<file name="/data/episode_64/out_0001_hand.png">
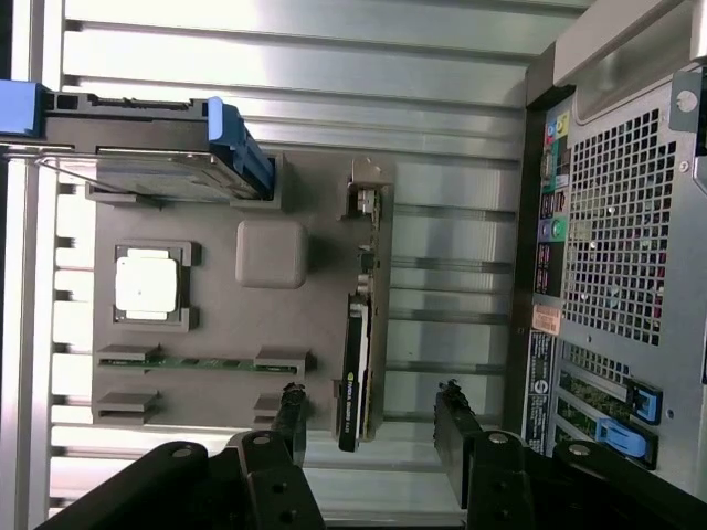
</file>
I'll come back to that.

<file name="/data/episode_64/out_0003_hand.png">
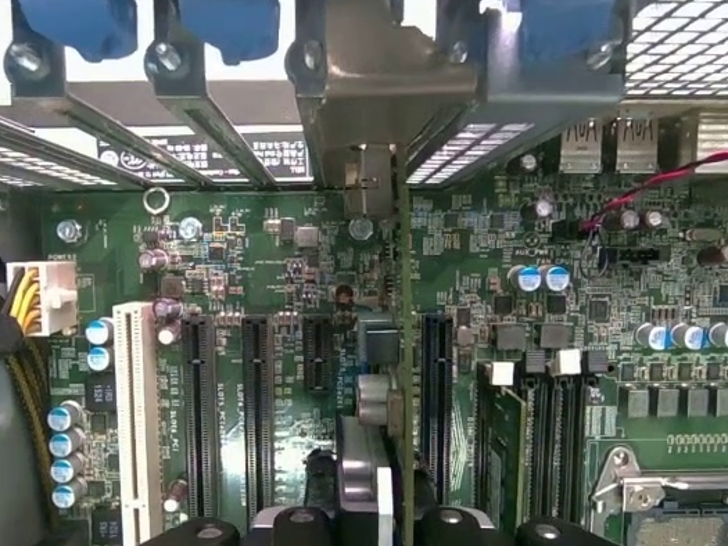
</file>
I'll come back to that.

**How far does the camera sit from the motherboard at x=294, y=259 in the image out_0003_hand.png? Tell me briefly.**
About 0.187m from the camera.

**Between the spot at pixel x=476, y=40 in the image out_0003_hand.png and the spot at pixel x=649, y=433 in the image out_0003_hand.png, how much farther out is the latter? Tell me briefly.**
0.116m farther.

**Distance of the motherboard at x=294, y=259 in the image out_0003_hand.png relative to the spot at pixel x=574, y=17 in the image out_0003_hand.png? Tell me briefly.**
Best guess: 0.130m.

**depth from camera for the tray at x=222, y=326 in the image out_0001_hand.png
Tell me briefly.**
It's roughly 0.323m from the lens.

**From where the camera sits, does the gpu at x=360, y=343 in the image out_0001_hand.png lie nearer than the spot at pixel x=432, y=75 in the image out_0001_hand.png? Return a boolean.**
True

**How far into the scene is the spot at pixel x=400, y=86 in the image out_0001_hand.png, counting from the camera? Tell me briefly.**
Depth: 0.324m.

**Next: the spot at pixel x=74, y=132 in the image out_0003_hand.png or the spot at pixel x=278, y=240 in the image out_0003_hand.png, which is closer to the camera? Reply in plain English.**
Should be the spot at pixel x=74, y=132 in the image out_0003_hand.png.

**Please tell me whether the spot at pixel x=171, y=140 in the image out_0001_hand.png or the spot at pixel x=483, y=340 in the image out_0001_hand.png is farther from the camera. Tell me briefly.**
The spot at pixel x=483, y=340 in the image out_0001_hand.png.

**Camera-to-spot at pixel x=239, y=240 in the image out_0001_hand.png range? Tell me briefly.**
Approximately 0.184m.

